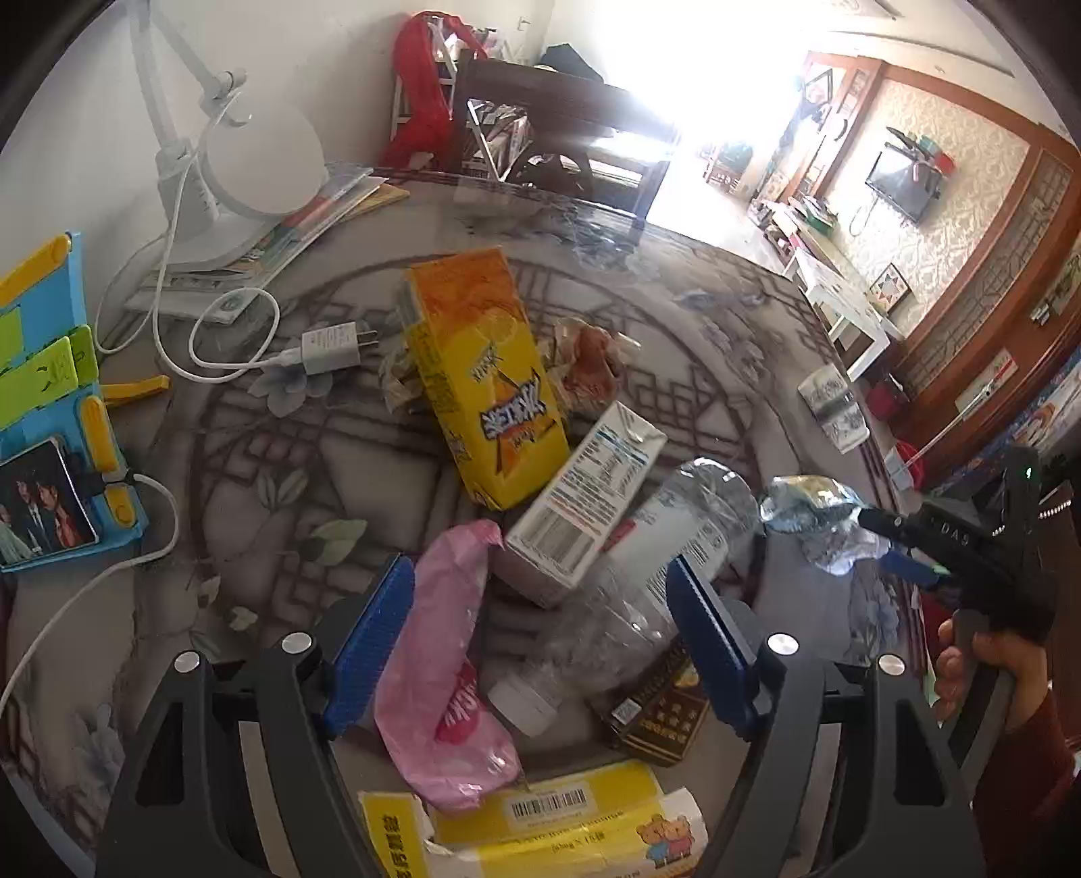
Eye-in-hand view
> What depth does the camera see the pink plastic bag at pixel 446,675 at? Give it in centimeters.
Approximately 16.0cm.
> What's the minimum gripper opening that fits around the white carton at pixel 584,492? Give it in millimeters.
Best guess: 38mm.
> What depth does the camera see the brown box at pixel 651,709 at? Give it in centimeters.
Roughly 18.6cm from the viewpoint.
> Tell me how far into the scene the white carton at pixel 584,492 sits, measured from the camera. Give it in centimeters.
Around 20.2cm.
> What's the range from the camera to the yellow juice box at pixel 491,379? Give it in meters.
0.206m.
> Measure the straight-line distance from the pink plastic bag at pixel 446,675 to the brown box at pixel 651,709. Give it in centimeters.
~11.1cm
